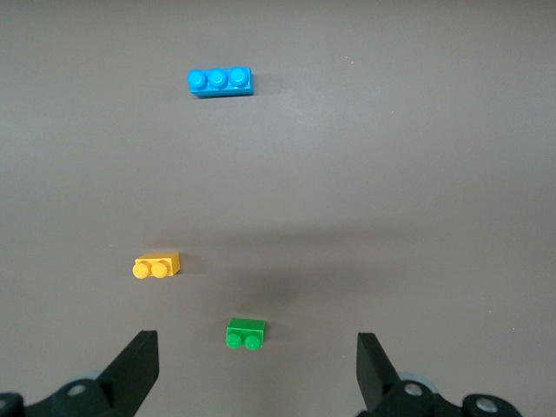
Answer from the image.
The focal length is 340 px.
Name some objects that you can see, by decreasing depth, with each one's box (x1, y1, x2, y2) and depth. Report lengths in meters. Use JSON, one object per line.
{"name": "green toy brick", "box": [226, 318, 266, 350], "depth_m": 0.568}
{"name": "yellow toy brick", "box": [133, 253, 181, 279], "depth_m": 0.547}
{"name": "blue toy brick", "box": [188, 67, 254, 98], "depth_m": 0.495}

